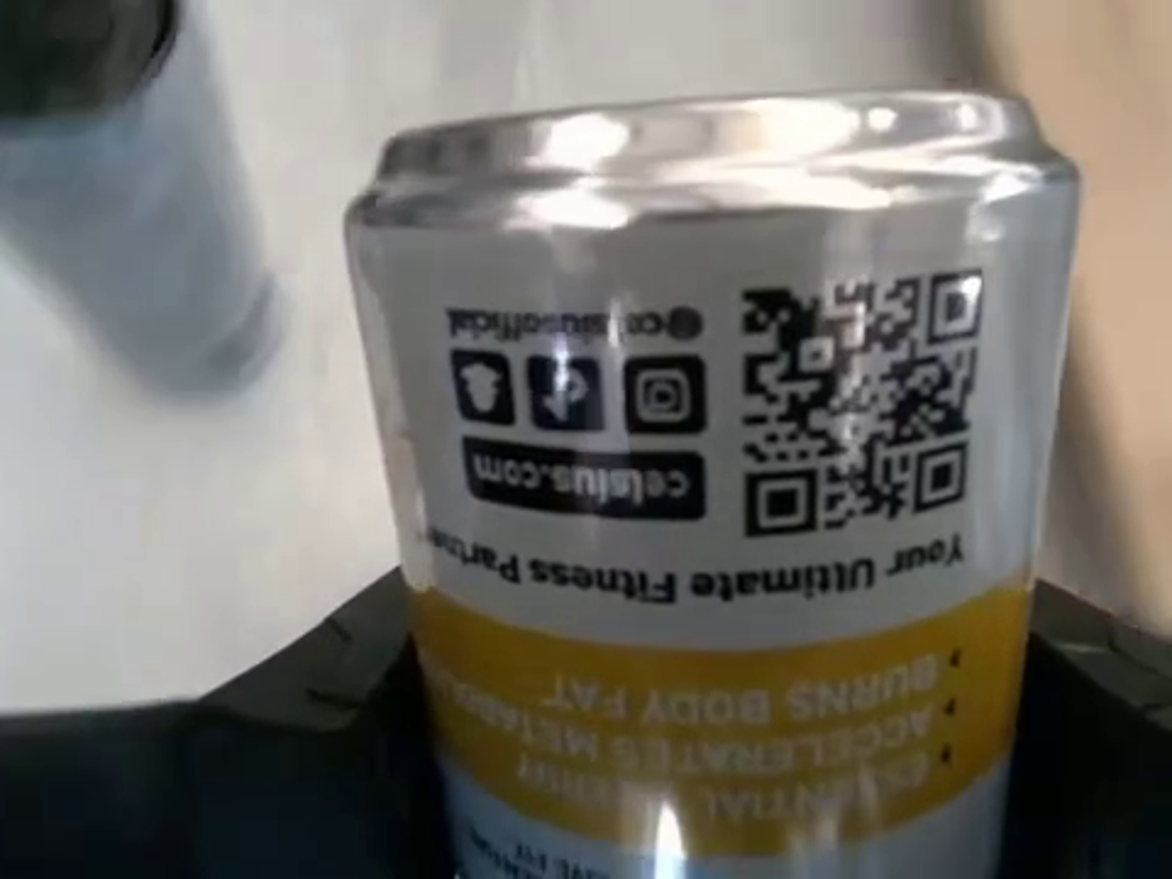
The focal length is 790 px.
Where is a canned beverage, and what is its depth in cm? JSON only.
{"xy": [714, 301], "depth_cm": 5.0}
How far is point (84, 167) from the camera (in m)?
0.136
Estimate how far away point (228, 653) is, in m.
0.258
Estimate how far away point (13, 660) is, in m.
0.241
